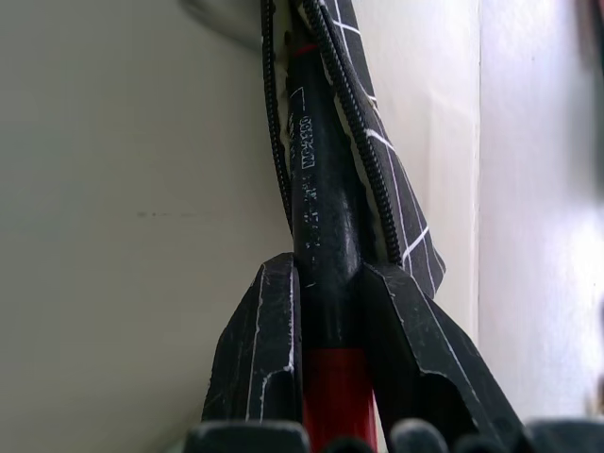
What's the as-the-crow-flies distance from the surface at (467, 80) to the marker located at (321, 236)?
The segment joining the surface at (467, 80) and the marker located at (321, 236) has a length of 25.7 centimeters.

Which one is less deep in the scene, the marker located at (321, 236) or the surface at (287, 317)?
Looking at the marker located at (321, 236) and the surface at (287, 317), the camera sits closer to the surface at (287, 317).

Where along the depth axis is the surface at (298, 270), counting from the camera?
The photo places the surface at (298, 270) at a depth of 9.3 centimeters.

How far back from the lens is the surface at (319, 431)?
The camera sees the surface at (319, 431) at a depth of 7.6 centimeters.

If I'm looking through this camera, how far away is the surface at (467, 80)?
The range from the camera to the surface at (467, 80) is 28.6 centimeters.

Judge whether the surface at (483, 115) lies more than 70 centimeters away from the camera. Answer yes or no.
no

need distance the surface at (528, 19) to the surface at (319, 431)
The distance separating the surface at (528, 19) and the surface at (319, 431) is roughly 42.3 centimeters.

Farther one, the surface at (314, 121) or the surface at (528, 19)?
Between the surface at (314, 121) and the surface at (528, 19), the one lying at greater depth is the surface at (528, 19).

